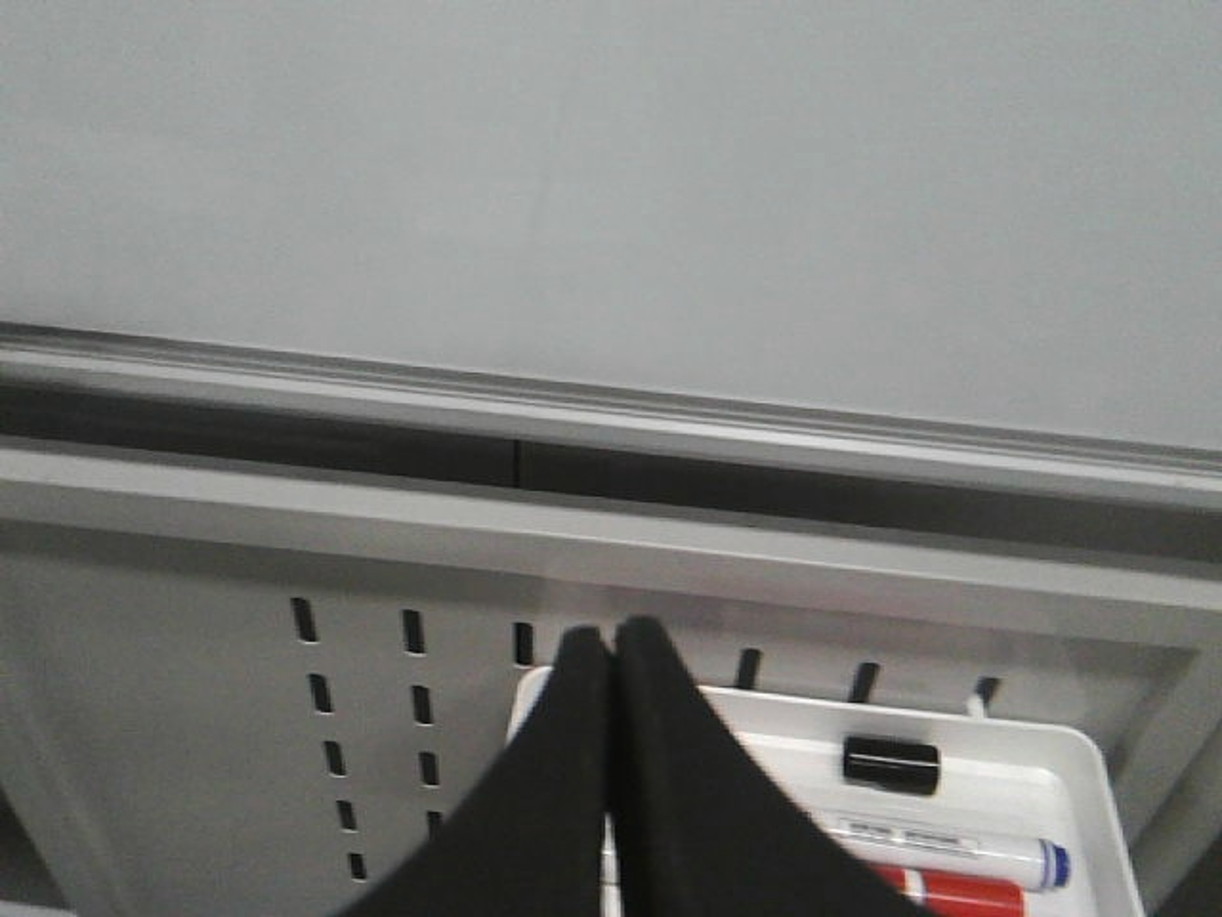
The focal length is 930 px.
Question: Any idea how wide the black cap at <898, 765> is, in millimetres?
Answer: Just about 16 millimetres.

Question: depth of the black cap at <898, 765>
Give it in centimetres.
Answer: Roughly 33 centimetres from the viewpoint.

